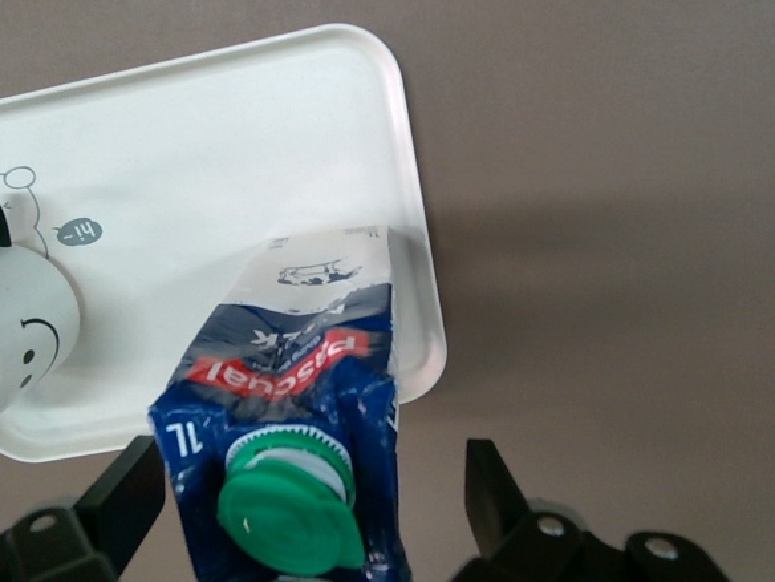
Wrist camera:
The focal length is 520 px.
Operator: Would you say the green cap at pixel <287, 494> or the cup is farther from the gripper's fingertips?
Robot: cup
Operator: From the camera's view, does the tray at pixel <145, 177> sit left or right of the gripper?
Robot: left
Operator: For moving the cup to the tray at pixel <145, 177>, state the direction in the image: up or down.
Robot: up
